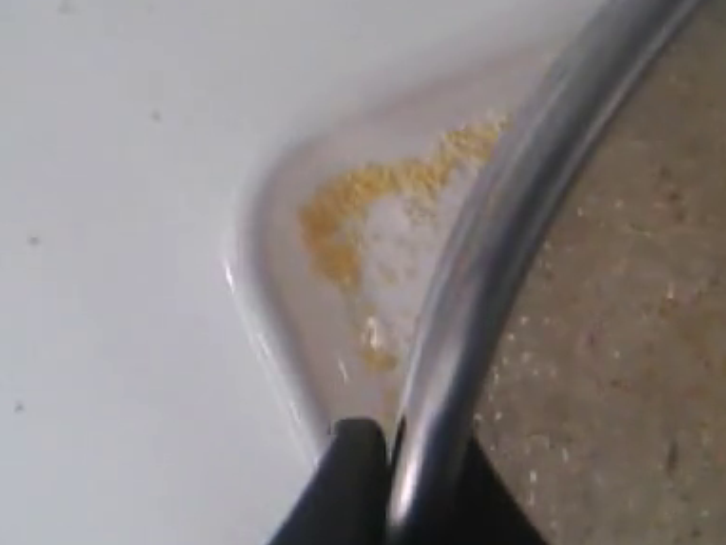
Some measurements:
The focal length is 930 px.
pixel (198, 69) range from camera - 19.8 cm
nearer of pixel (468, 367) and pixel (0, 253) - pixel (468, 367)
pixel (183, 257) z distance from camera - 20.2 cm
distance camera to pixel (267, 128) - 20.0 cm
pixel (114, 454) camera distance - 20.8 cm
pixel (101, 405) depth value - 20.6 cm
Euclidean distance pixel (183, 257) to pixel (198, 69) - 4.0 cm
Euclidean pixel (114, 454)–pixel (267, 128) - 7.9 cm
